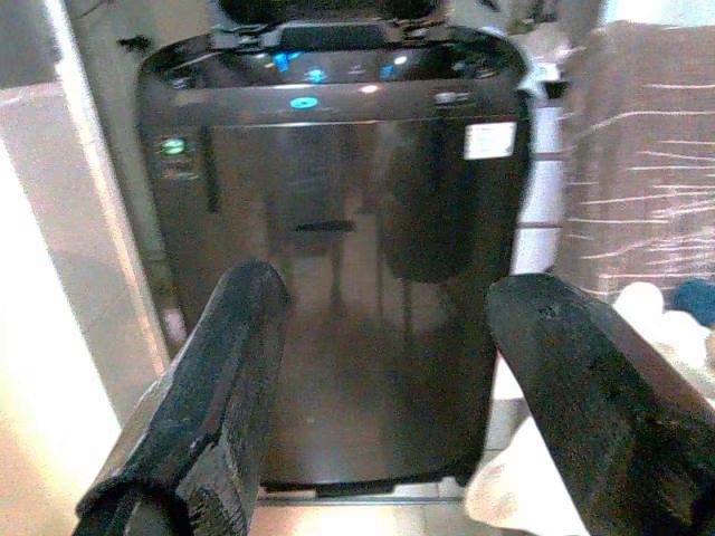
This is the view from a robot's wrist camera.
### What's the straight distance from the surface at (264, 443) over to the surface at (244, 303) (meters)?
~0.024 meters

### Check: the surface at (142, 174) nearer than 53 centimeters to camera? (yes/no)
no

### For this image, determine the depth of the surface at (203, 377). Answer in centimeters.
~6.4 centimeters

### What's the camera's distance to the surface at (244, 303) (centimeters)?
~8.0 centimeters

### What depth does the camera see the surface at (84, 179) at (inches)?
~23.4 inches

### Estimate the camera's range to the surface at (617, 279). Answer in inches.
~15.2 inches

